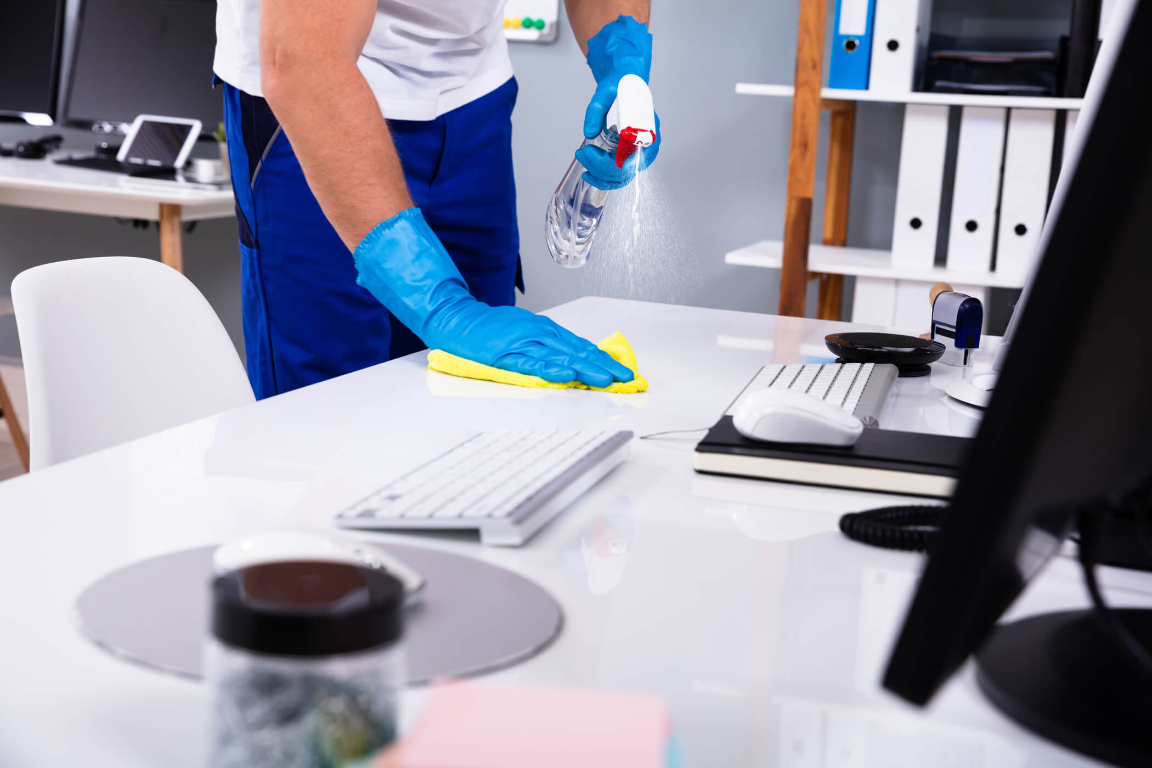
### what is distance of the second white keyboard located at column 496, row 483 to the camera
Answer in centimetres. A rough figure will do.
116 centimetres

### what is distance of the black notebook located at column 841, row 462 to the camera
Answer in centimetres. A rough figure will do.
123 centimetres

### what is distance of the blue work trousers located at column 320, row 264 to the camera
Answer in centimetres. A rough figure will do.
180 centimetres

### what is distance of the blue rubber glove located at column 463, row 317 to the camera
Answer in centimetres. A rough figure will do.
159 centimetres

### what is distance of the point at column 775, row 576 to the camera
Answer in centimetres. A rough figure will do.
109 centimetres

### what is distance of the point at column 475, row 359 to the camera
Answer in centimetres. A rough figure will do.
157 centimetres

